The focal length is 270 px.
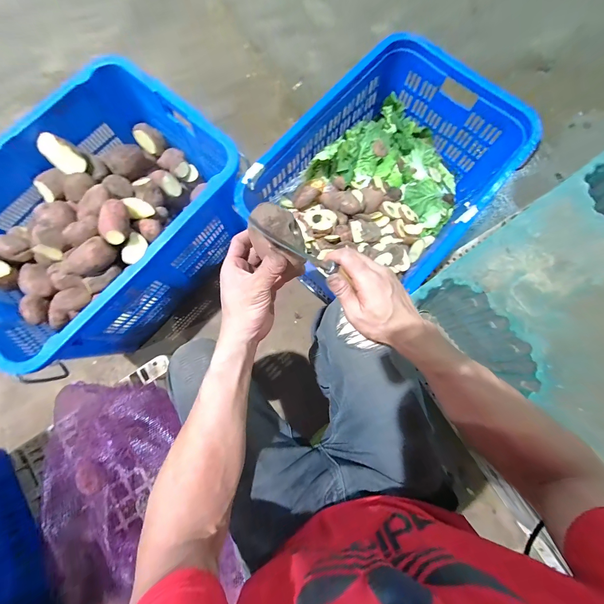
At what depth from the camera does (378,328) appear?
1.072 ft

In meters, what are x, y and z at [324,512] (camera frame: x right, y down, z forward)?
(0.033, 0.310, 0.402)

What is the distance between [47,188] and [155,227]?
0.29 meters

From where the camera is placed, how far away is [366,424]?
1.428 feet

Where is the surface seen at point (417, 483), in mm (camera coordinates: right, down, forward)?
(174, 274, 413)

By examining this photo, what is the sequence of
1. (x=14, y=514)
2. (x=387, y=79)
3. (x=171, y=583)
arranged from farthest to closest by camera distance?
1. (x=387, y=79)
2. (x=14, y=514)
3. (x=171, y=583)

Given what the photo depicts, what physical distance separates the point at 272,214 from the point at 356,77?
616mm

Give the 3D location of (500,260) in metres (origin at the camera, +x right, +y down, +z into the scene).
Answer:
(0.350, -0.073, 0.483)

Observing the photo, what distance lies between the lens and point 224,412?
32.4cm

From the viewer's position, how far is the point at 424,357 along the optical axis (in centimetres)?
32.2

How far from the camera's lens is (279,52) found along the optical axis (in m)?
1.02

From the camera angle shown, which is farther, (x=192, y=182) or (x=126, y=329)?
(x=192, y=182)

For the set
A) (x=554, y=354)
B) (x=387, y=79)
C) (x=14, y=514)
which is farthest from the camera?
(x=387, y=79)

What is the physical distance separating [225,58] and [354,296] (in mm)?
1300

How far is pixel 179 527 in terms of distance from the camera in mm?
284

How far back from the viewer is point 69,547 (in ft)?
1.90

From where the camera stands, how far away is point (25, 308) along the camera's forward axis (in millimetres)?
664

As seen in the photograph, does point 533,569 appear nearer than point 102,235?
Yes

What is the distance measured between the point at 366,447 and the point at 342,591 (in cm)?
21.7

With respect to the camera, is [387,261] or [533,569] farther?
[387,261]

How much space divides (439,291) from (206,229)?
22.64 inches

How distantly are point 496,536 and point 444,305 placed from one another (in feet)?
2.42

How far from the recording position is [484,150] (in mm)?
772
